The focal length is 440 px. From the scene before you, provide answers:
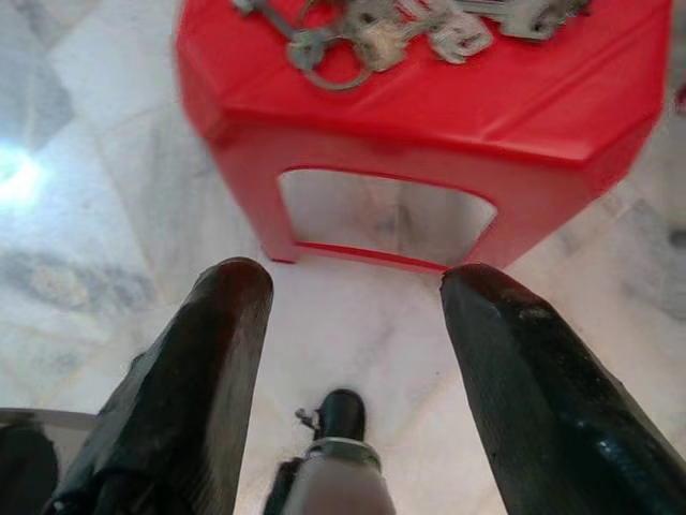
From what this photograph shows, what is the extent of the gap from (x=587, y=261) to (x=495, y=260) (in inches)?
14.05

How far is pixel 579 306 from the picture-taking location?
0.645 m

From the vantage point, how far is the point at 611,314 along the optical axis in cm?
64.1

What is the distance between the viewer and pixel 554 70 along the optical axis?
21.9 cm

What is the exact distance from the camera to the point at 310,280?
66.7cm

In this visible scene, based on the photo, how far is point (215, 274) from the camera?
0.294 ft

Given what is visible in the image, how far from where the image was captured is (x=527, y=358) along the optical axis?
0.064 m

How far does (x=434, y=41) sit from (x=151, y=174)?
0.599 m

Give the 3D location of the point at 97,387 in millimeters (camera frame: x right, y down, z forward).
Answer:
(-374, 212, 671)

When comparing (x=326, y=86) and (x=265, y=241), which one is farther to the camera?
(x=265, y=241)

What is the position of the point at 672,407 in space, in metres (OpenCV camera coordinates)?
(0.488, 0.226, 0.619)

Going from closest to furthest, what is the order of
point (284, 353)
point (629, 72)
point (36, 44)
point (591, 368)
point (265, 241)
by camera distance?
point (591, 368), point (629, 72), point (265, 241), point (284, 353), point (36, 44)

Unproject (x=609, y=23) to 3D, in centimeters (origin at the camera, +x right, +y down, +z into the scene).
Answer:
(14.0, -11.7, 22.0)

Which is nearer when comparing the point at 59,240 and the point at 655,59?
the point at 655,59

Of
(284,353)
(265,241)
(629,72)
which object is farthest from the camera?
(284,353)

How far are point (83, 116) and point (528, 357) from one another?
2.773ft

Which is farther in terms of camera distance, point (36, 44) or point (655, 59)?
point (36, 44)

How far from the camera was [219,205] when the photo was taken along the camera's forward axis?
27.12 inches

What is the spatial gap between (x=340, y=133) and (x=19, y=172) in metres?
0.736

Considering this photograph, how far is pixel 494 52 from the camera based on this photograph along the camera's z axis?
0.221 metres

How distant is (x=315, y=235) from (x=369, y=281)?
110 mm

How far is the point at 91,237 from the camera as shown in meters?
0.701

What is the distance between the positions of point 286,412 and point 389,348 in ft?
0.597
